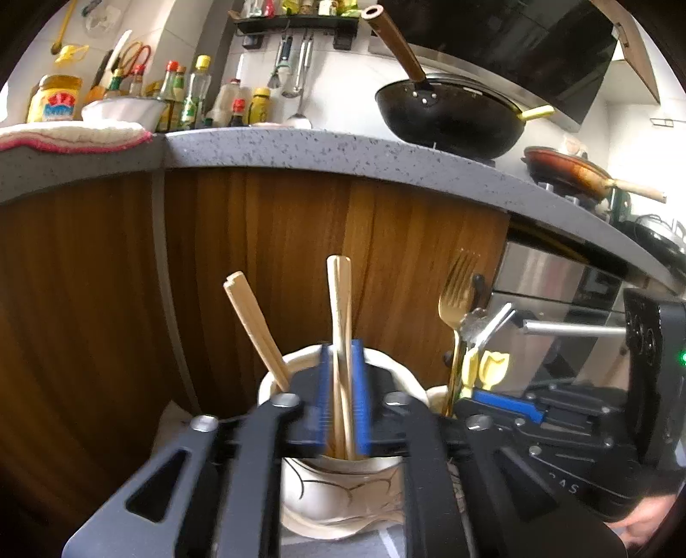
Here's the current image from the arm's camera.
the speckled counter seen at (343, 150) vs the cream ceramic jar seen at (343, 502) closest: the cream ceramic jar
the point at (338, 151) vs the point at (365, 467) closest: the point at (365, 467)
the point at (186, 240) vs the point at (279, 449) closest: the point at (279, 449)
